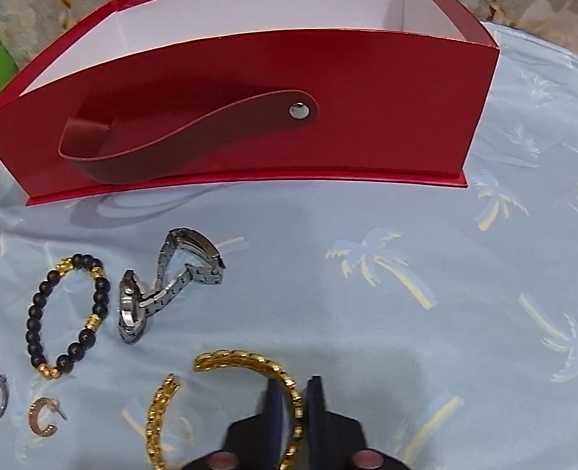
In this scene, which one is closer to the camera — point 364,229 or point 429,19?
point 364,229

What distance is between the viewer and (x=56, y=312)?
15.7 centimetres

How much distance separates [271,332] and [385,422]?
0.057 m

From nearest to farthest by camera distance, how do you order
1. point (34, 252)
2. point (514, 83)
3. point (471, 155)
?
1. point (34, 252)
2. point (471, 155)
3. point (514, 83)

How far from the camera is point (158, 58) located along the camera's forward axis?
0.506ft

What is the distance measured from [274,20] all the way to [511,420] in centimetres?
40.4

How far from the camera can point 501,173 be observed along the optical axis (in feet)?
0.694

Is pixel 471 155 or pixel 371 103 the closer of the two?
pixel 371 103

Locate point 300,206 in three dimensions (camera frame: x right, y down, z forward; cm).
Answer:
(0.6, -1.5, 19.4)

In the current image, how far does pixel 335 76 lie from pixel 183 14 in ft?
0.956

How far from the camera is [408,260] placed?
6.39 inches

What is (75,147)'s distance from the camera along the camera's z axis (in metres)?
0.173

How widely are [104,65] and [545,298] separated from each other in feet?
0.813

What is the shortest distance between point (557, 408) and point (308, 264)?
129 mm

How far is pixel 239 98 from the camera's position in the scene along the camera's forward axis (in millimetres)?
173

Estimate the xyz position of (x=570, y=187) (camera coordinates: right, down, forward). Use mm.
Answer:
(203, -46, 204)

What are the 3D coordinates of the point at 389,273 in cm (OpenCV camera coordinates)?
(4.5, 1.6, 15.8)

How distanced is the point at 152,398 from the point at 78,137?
0.146 m

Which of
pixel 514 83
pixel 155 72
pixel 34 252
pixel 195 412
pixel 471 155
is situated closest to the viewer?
pixel 195 412

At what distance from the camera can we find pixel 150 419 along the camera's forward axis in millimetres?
114

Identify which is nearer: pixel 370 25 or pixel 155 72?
pixel 155 72

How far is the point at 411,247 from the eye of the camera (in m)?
0.168

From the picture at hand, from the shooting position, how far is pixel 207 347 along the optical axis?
0.137 meters
